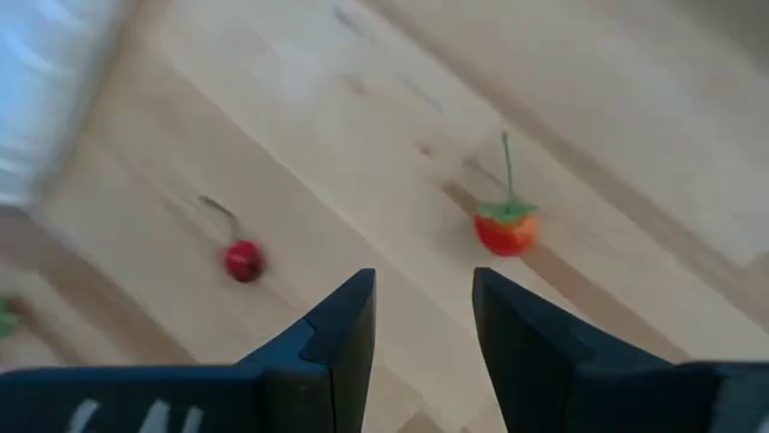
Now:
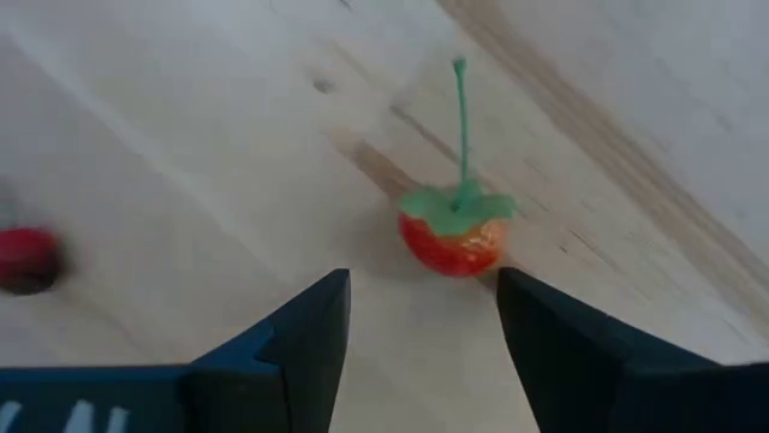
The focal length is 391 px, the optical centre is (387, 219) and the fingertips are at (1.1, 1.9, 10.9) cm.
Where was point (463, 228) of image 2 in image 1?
[512, 221]
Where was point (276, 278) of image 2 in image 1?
[393, 266]
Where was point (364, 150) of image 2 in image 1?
[452, 187]
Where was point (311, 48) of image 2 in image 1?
[414, 131]
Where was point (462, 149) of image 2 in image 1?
[508, 182]
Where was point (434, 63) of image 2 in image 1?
[490, 136]
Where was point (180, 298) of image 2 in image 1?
[334, 282]
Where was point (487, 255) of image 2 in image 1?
[526, 240]
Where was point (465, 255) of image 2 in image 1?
[513, 240]
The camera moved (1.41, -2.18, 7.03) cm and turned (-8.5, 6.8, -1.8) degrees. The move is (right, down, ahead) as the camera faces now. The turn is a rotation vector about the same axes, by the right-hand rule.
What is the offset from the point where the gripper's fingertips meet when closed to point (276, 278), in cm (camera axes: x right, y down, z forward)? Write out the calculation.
Same point in image 1: (393, 266)
Lens distortion: small
Corrected for the turn = (393, 266) rotated by (8.5, -6.8, 1.8) degrees = (346, 207)
Disparity in y = 207 - 278 = -71 px
Pixels from centre = 207 - 219 = -12 px
Depth = (focal length × move down - pixels from centre × move ahead) / disparity = (391 × (-2.18) - (-12) × 7.03) / (-71) = (-852.38 - (-84.36)) / (-71) = -768.02 / (-71) = 10.8 cm
Right of the camera = (x - centre x) × depth / focal length = (276 - 387) × 10.8 / 391 = -3.1 cm
Down from the camera = (y - centre y) × depth / focal length = (278 - 219) × 10.8 / 391 = 1.6 cm
Offset = (right, down, depth) - fingertips = (-3.1, 1.6, 10.8) - (1.1, 1.9, 10.9) = (-4.2, -0.3, -0.1) cm
Would the fingertips close on that exact spot? maybe
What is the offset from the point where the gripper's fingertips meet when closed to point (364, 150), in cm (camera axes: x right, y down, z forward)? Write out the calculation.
Same point in image 1: (452, 187)
Lens distortion: small
Corrected for the turn = (452, 187) rotated by (8.5, -6.8, 1.8) degrees = (408, 130)
Disparity in x = 408 - 364 = 44 px
Pixels from centre = 408 - 387 = 21 px
Depth = (focal length × move right - pixels from centre × move ahead) / disparity = (391 × 1.41 - 21 × 7.03) / 44 = (551.31 - 147.63) / 44 = 403.68 / 44 = 9.2 cm
Right of the camera = (x - centre x) × depth / focal length = (364 - 387) × 9.2 / 391 = -0.5 cm
Down from the camera = (y - centre y) × depth / focal length = (150 - 219) × 9.2 / 391 = -1.6 cm
Offset = (right, down, depth) - fingertips = (-0.5, -1.6, 9.2) - (1.1, 1.9, 10.9) = (-1.6, -3.5, -1.7) cm
Would the fingertips close on that exact spot? no
